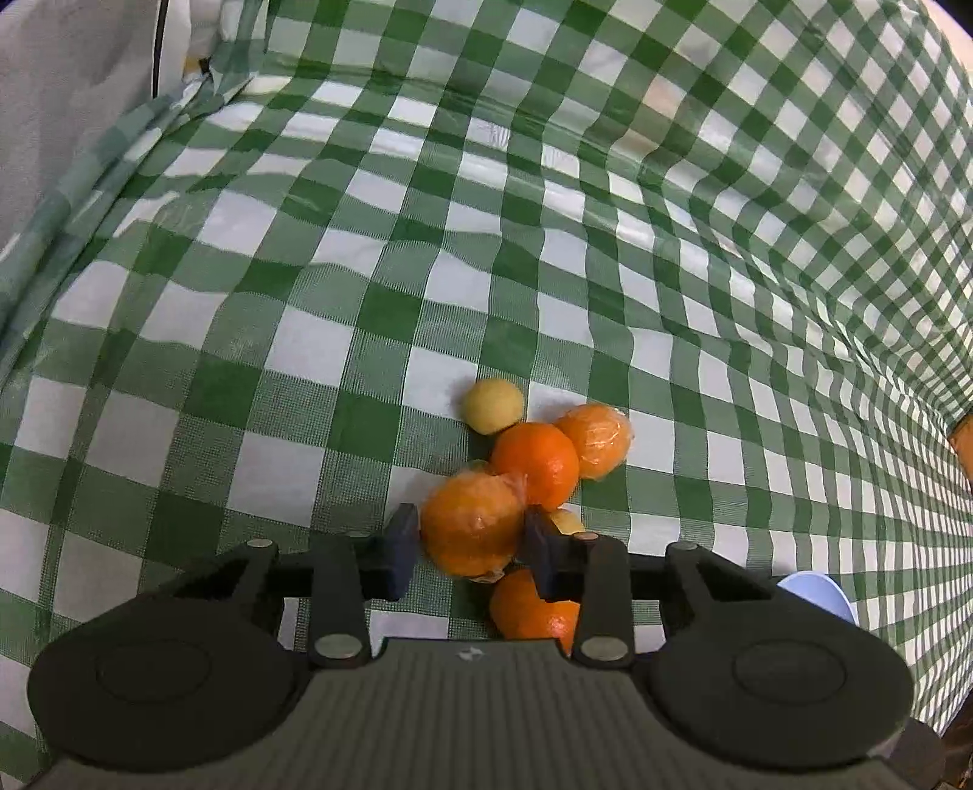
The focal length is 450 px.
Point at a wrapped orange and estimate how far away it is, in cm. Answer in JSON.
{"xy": [468, 528], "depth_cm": 14.1}
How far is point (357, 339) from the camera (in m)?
0.20
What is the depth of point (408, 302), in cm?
21.3
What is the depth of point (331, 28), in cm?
24.4
